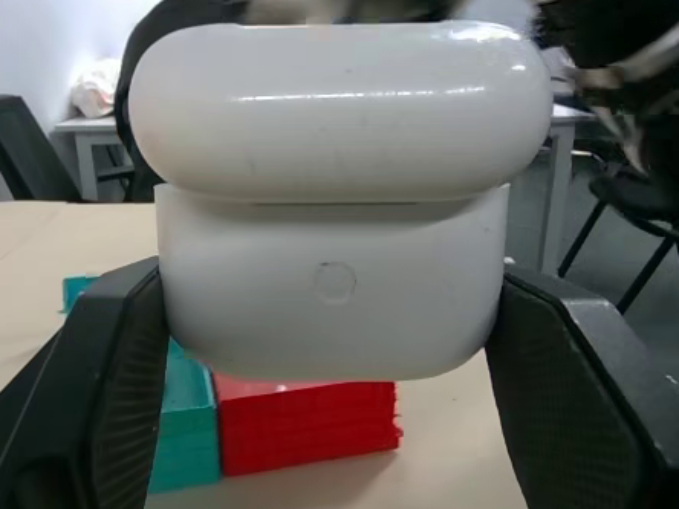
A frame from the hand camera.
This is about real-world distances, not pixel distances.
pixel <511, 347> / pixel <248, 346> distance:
3.7 cm
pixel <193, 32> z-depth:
7.9 cm
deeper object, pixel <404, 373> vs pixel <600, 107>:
Pixel <600, 107>
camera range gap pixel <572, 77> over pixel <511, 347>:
21.5 cm
